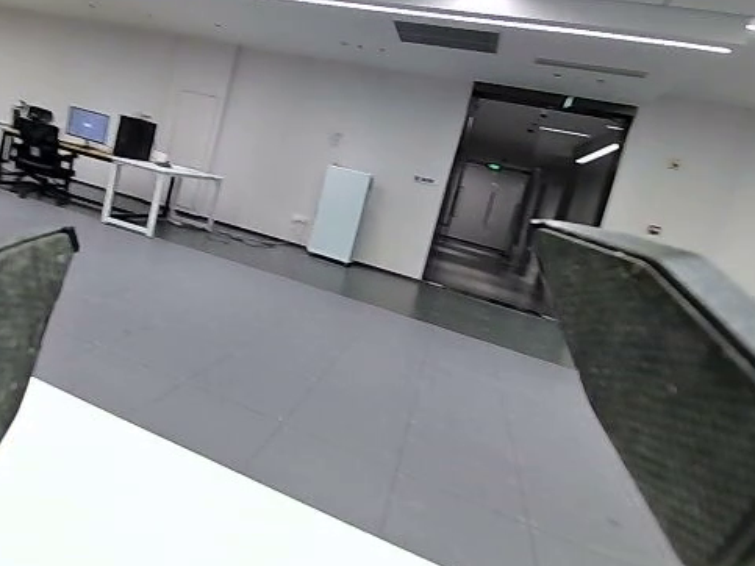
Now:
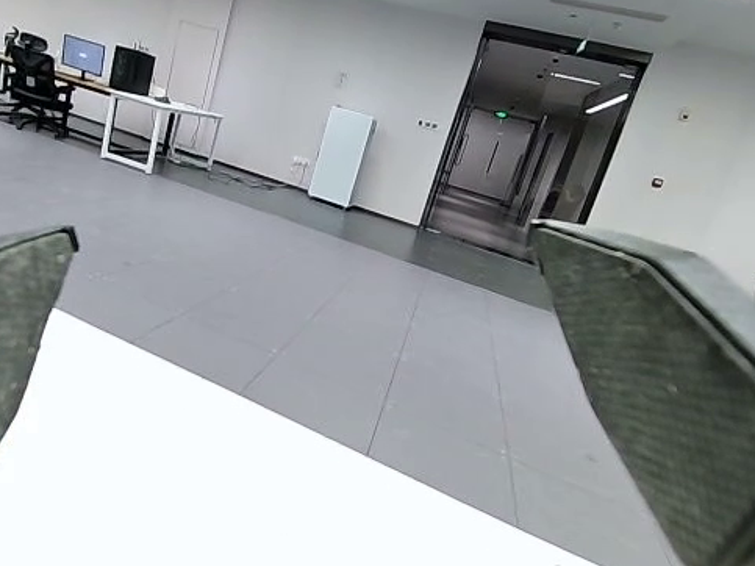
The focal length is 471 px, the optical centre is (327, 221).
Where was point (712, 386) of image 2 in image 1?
on the gripper
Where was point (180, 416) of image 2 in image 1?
[198, 509]
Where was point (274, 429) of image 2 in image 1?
[293, 520]
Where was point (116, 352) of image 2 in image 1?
[131, 440]
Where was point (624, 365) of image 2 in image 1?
on the gripper
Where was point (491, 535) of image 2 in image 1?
out of view
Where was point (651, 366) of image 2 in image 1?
on the gripper
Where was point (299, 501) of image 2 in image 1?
out of view
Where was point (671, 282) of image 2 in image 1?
on the gripper
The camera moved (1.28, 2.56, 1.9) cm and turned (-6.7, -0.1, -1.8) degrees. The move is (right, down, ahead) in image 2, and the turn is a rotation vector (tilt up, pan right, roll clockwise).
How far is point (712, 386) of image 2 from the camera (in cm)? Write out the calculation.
Match in image 1: it moves with the camera, so can't triangulate
Estimated depth ≈ 5.6 cm
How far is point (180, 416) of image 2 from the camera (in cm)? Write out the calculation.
Match in image 1: (198, 509)
Lens distortion: small
Without the rotation = (198, 509) rotated by (6.7, 0.1, 1.8) degrees = (199, 434)
Disparity in x = 199 − 180 = 19 px
Pixels from centre = 199 − 327 = -128 px
Depth = (focal length × move right − pixels from centre × move ahead) ÷ disparity = (471 × 1.28 − (-128) × 1.9) ÷ 19 = (602.88 − (-243.2)) ÷ 19 = 846.08 ÷ 19 = 44.5 cm
